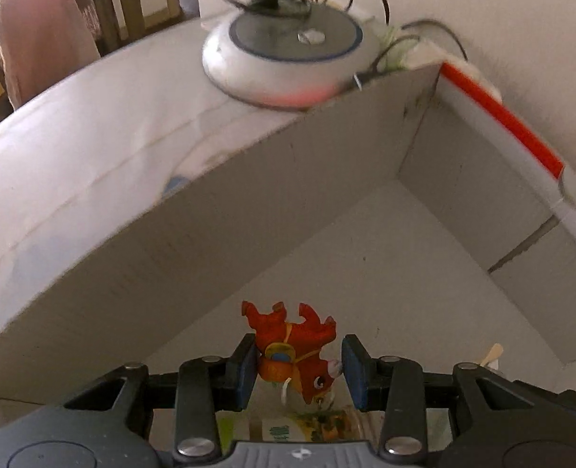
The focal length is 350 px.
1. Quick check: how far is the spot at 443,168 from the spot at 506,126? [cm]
Roughly 5.9 centimeters.
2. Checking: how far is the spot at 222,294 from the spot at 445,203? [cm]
Roughly 15.1 centimeters.
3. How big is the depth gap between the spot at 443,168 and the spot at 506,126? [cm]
Roughly 5.6 centimeters.
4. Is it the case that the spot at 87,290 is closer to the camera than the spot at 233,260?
Yes.
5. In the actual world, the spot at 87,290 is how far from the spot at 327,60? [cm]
Roughly 24.6 centimeters.
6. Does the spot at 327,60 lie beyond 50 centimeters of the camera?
No.
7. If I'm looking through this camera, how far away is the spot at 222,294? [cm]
Roughly 19.3 centimeters.
